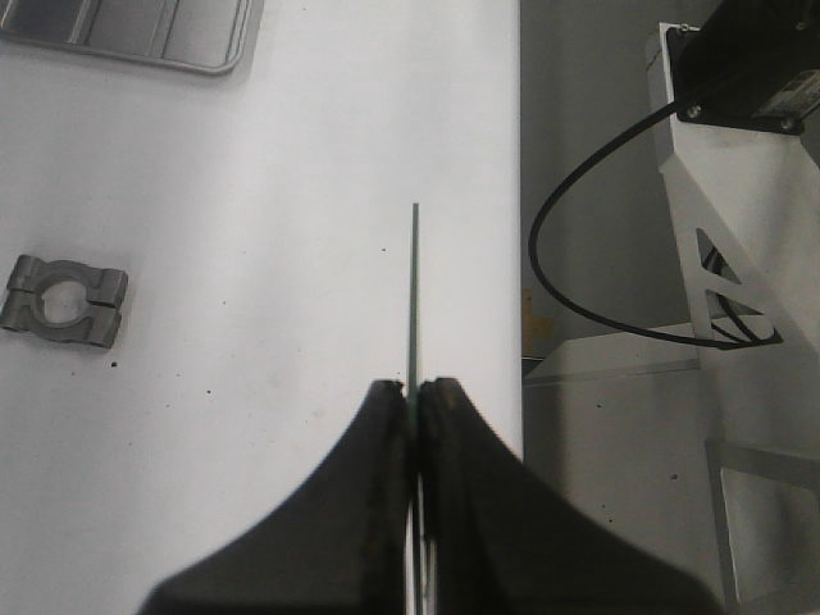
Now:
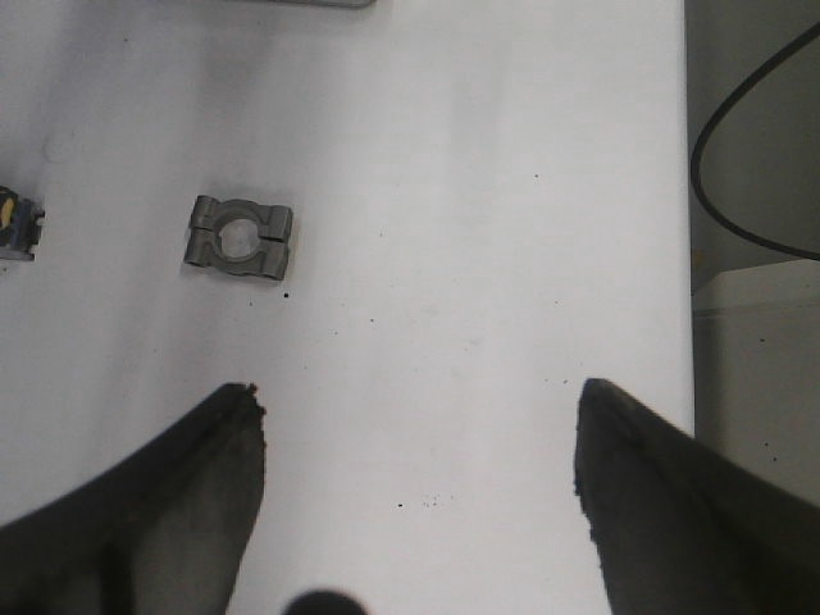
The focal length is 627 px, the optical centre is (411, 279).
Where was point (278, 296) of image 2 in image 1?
[105, 365]
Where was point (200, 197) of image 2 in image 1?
[22, 257]
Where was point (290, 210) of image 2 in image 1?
[125, 274]
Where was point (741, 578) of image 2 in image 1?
on the gripper
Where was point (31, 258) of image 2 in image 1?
out of view
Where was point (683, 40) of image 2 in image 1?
[518, 135]
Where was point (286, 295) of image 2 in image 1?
[114, 364]
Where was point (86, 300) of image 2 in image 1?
out of view
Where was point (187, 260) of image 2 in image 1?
[1, 325]
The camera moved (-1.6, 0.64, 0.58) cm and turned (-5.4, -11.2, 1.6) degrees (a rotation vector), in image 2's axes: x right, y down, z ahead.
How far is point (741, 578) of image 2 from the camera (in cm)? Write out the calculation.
Match in image 1: it moves with the camera, so can't triangulate
Depth by eye: about 6.7 cm
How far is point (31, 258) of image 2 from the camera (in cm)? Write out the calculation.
Match in image 1: out of view, so can't triangulate
Depth by eye: about 34.3 cm
